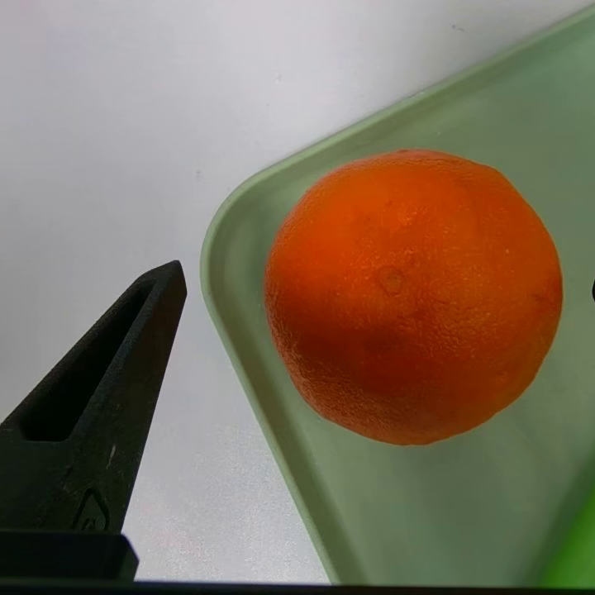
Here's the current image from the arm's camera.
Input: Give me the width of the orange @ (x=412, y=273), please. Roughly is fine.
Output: 6 centimeters
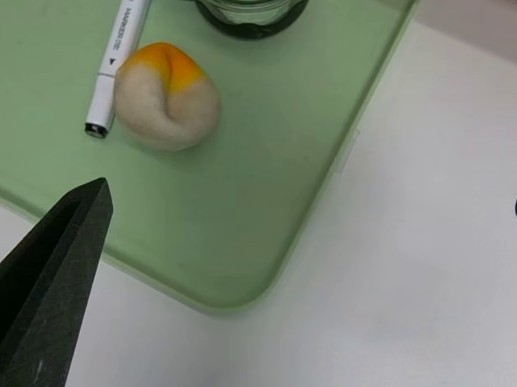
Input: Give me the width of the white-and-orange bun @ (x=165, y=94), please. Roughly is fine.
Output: 6 centimeters
